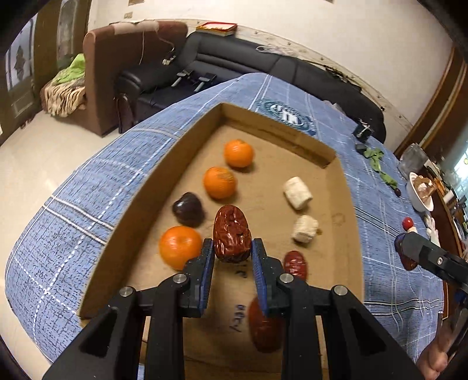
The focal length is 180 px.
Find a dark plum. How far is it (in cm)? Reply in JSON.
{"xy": [187, 209], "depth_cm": 14.5}
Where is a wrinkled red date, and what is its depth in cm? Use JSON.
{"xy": [232, 237], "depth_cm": 11.0}
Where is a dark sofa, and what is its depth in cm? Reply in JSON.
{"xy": [263, 70], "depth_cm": 107.9}
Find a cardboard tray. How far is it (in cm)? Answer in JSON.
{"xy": [137, 216], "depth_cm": 12.3}
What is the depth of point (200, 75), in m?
1.136
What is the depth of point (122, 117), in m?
1.125
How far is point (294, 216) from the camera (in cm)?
19.4
